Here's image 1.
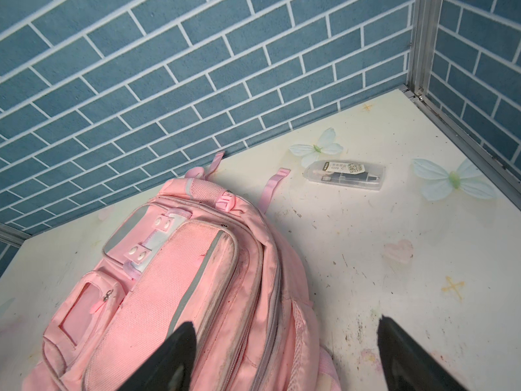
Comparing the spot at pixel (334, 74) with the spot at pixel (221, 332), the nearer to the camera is the spot at pixel (221, 332).
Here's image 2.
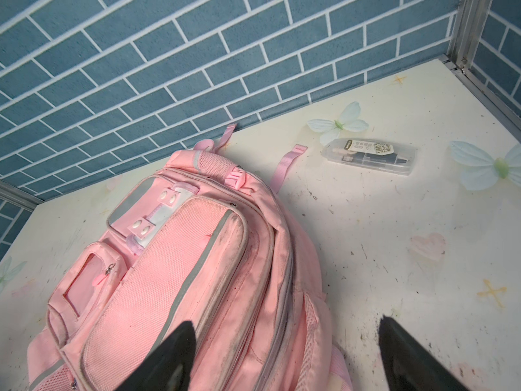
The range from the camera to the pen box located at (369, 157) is 32 cm.
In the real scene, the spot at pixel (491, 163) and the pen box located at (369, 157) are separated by 15 cm, point to point.
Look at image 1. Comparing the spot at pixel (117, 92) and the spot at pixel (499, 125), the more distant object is the spot at pixel (117, 92).
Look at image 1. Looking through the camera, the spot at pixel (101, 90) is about 49 cm away.
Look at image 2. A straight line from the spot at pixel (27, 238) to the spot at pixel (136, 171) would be 35 cm long.
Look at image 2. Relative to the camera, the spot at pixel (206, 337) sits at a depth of 21 cm.
